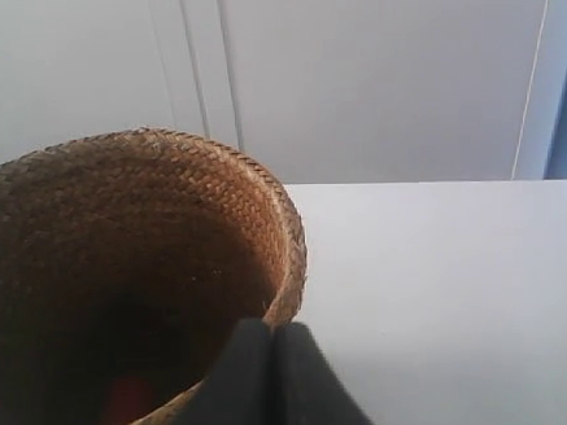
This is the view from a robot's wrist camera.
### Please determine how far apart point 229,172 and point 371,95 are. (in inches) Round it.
30 in

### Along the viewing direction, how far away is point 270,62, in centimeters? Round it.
112 cm

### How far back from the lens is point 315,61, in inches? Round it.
44 in

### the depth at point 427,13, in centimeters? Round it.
105 cm

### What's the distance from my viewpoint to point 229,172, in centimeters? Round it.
44 cm

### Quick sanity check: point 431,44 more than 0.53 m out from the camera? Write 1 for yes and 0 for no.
1

